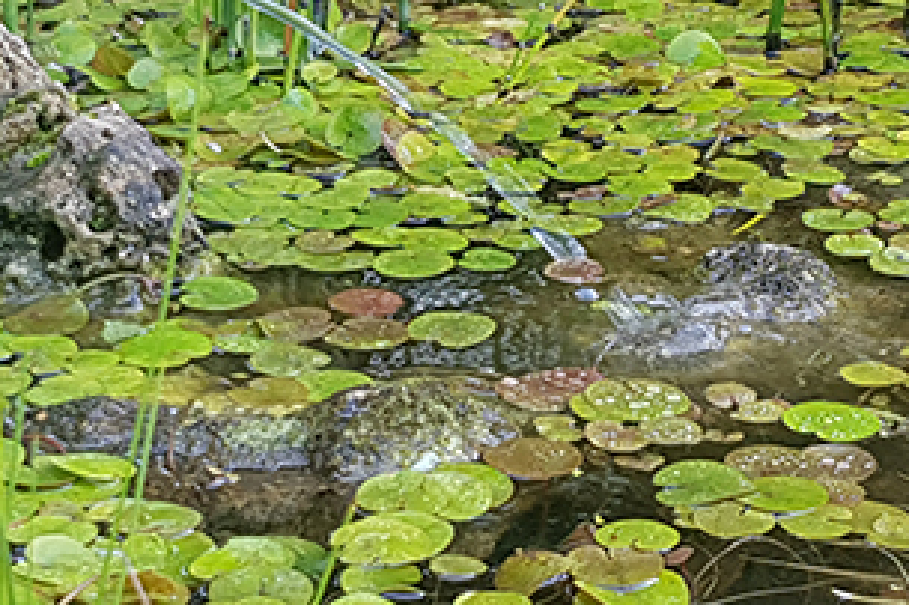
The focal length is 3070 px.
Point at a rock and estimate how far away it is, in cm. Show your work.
Location: (290, 442)
Edge pixels: (34, 436), (517, 430)
Size in pixels = √((517 - 34)² + (436 - 430)²) = 483 px
True size ≈ 23.7 cm
Distance from the camera = focal length × true size / size in pixels = 3070 × 23.7 / 483 = 150.6 cm
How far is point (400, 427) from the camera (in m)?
1.508
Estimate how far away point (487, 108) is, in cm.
193.8
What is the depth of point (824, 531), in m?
1.430
